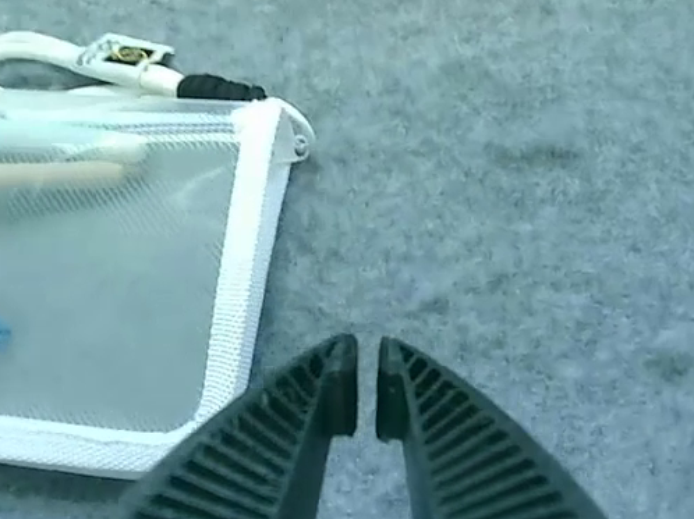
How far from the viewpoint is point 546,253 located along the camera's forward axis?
215 mm

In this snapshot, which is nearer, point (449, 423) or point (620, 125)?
point (449, 423)

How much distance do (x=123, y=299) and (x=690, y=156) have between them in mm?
209

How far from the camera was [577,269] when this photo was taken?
0.694 feet

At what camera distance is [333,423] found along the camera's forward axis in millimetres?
116

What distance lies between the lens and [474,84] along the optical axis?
0.238 m

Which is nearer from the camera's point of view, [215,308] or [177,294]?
[215,308]

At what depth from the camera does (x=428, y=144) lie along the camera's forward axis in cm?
23.2

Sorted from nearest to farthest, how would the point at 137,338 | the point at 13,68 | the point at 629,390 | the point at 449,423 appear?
1. the point at 449,423
2. the point at 629,390
3. the point at 137,338
4. the point at 13,68

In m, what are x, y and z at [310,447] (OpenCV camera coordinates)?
(-0.006, 0.030, 0.104)

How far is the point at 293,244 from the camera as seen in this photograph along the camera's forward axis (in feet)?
0.741

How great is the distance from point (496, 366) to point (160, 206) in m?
0.133

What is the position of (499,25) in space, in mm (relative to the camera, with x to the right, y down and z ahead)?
(61, -94, 246)

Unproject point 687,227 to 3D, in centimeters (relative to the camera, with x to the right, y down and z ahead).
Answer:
(11.9, -1.1, 21.1)

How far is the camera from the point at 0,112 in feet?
0.820

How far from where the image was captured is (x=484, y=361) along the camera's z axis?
0.676 feet

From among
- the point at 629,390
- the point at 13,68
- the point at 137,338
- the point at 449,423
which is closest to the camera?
the point at 449,423

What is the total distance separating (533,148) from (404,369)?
14.1cm

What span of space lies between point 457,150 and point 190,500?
0.173 meters

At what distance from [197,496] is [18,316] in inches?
6.67

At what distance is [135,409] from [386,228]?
0.335ft

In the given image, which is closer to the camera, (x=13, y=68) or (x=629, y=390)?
(x=629, y=390)

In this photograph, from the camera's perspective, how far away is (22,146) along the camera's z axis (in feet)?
0.816
